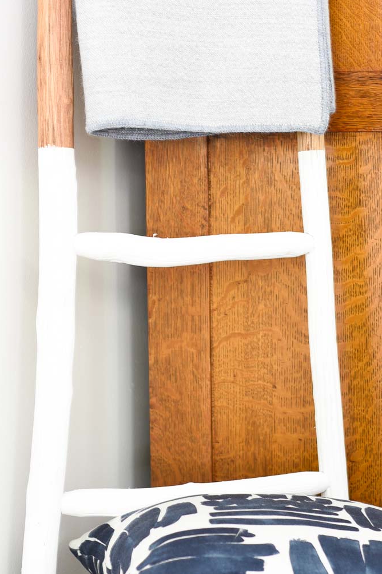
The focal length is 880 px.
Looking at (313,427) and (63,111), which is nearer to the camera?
(63,111)

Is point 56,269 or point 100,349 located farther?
point 100,349

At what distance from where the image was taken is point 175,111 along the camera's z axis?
1.05 metres

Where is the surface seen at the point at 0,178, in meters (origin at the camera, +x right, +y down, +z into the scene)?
(-0.23, -0.13, 1.04)

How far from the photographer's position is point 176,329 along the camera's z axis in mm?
1204

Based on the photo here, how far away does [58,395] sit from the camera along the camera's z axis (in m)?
1.00

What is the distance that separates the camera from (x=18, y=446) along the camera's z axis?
1086mm

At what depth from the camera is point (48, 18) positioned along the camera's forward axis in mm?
1001

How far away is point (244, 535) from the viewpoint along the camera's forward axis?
0.84 m

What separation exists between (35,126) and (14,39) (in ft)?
0.36

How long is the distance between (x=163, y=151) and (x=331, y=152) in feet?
0.75

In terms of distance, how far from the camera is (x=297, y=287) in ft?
3.91

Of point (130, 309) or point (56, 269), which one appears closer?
point (56, 269)

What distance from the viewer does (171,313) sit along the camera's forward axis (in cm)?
120

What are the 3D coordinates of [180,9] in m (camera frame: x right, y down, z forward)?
(-0.01, -0.34, 1.05)

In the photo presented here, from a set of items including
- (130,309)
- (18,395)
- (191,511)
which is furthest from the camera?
(130,309)

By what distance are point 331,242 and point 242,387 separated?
0.23 metres

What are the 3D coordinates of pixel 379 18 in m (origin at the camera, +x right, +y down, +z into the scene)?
(0.25, -0.36, 1.16)

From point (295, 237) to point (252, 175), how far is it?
0.41ft

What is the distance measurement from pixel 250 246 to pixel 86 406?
33cm

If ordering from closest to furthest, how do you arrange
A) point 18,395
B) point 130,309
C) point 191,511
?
point 191,511
point 18,395
point 130,309

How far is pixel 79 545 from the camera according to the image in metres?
1.04

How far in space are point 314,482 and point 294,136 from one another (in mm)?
450
